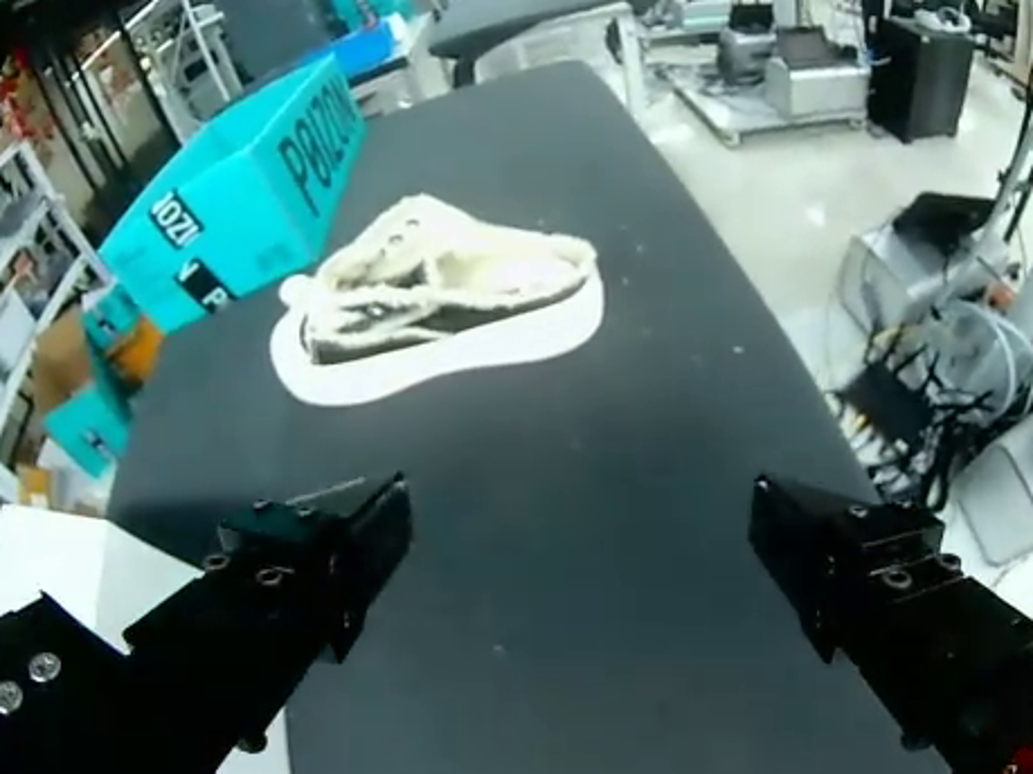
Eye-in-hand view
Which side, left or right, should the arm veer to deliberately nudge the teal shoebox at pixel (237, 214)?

Left.

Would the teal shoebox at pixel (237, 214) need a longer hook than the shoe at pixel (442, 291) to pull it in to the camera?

Yes.

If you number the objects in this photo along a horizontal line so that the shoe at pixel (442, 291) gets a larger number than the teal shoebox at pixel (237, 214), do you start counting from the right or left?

Left.

